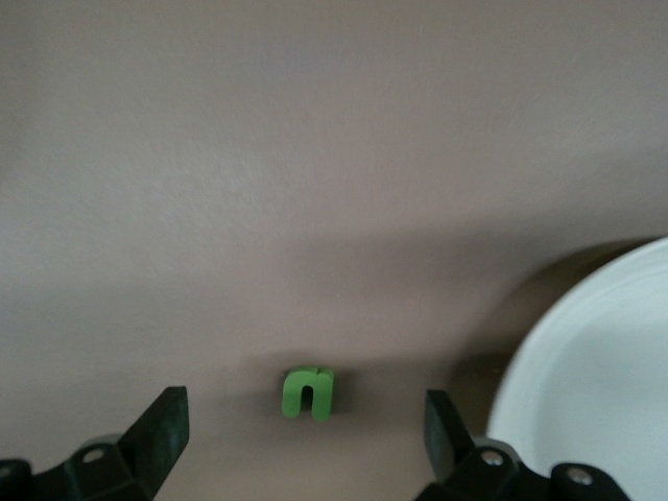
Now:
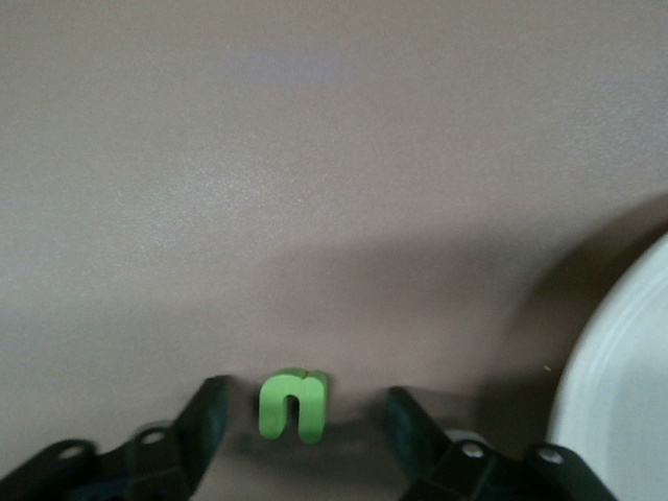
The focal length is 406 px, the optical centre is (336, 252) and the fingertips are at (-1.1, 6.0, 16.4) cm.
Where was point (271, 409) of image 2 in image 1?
[291, 395]
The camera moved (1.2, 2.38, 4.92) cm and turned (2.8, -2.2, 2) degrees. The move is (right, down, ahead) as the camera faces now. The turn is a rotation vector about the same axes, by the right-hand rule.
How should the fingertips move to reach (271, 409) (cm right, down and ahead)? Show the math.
Match in image 1: (291, 395)
Lens distortion: small
With the camera's turn undone = (291, 395) rotated by (-2.8, 2.2, -2) degrees = (311, 418)
Shift in x = 311 - 271 = 40 px
Pixels from centre = 311 - 336 = -25 px
Depth = (focal length * move right - pixels from centre * move ahead) / shift = (406 * 1.2 - (-25) * 4.92) / 40 = (487.2 - (-123)) / 40 = 610.2 / 40 = 15.3 cm
Right of the camera = (x - centre x) * depth / focal length = (271 - 336) * 15.3 / 406 = -2.4 cm
Down from the camera = (y - centre y) * depth / focal length = (409 - 252) * 15.3 / 406 = 5.9 cm
From the fingertips = (right, down, depth) - fingertips = (-2.4, 5.9, 15.3) - (-1.1, 6.0, 16.4) = (-1.3, -0.1, -1.1) cm
Between the fingers? yes
